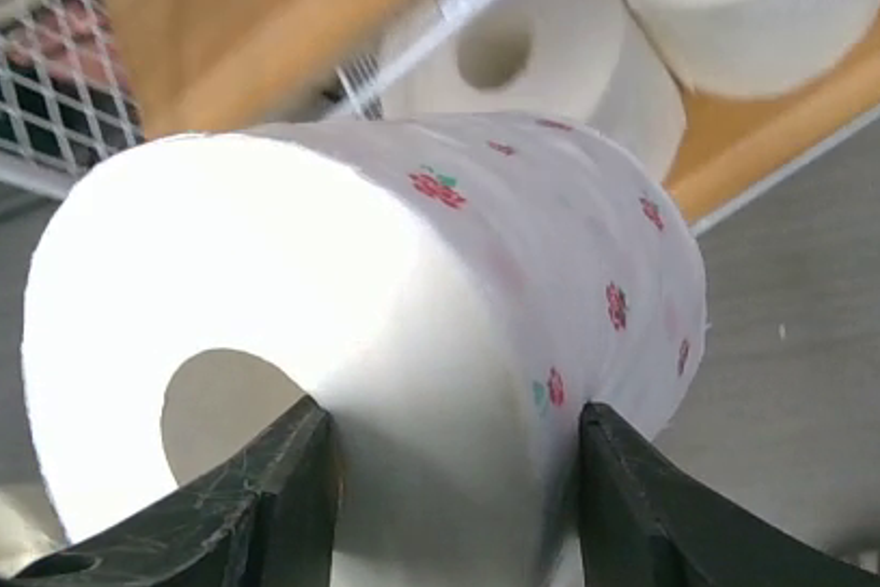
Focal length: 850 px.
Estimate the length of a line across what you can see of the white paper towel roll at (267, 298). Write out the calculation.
Physical size: about 9.4 cm
Opposite edges: (88, 173), (571, 510)
Size in the image = sqrt((571 - 88)^2 + (510 - 173)^2) = 589 px
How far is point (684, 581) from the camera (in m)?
0.075
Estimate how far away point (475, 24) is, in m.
0.351
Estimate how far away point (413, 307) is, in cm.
11.9
